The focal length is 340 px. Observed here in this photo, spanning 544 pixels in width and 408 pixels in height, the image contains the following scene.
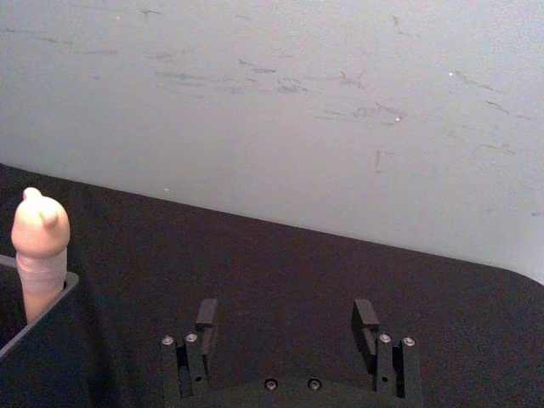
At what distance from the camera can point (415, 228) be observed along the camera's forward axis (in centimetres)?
40.6

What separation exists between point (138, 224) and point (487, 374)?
368 mm

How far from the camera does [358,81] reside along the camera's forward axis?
34.0cm

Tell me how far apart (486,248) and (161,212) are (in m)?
0.40

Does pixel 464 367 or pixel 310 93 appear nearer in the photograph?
pixel 464 367

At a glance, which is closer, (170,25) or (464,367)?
(464,367)

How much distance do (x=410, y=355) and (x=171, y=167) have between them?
36.6 cm

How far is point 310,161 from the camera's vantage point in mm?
390

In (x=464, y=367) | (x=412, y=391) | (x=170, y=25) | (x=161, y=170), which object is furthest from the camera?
(x=161, y=170)

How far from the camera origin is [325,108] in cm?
35.9

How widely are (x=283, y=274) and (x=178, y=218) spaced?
14.8 cm

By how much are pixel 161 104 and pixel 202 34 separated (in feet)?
0.31

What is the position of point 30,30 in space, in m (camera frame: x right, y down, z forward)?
(-0.271, -0.197, 0.376)

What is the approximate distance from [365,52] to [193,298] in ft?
0.94

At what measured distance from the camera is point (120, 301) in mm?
290

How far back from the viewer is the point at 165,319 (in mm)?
281

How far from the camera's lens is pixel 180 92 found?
0.38 metres

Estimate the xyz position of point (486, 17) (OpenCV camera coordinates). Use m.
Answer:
(0.193, -0.167, 0.296)

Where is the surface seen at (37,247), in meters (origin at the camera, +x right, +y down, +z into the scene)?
(-0.078, 0.015, 0.112)

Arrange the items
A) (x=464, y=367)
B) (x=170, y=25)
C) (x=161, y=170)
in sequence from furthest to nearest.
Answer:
(x=161, y=170)
(x=170, y=25)
(x=464, y=367)

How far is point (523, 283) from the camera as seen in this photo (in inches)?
14.75

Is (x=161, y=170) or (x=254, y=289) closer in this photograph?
(x=254, y=289)

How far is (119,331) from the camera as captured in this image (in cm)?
26.7
